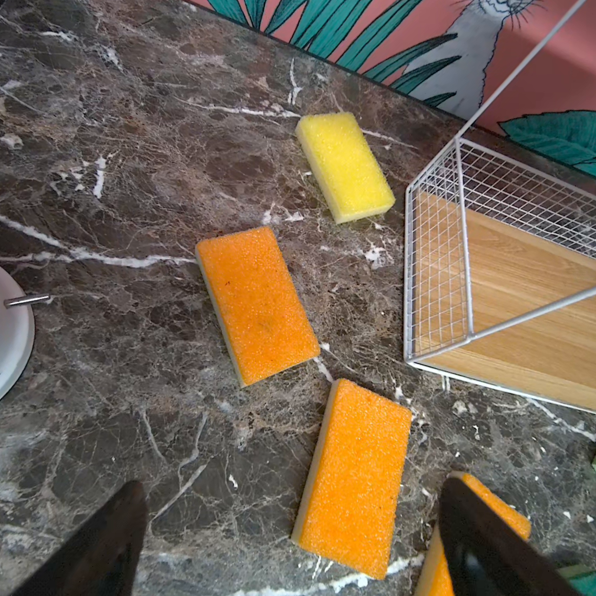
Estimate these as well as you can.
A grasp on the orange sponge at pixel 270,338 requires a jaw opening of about 6.8 cm.
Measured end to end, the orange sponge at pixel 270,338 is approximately 11.5 cm.
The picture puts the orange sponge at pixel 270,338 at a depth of 28.2 cm.
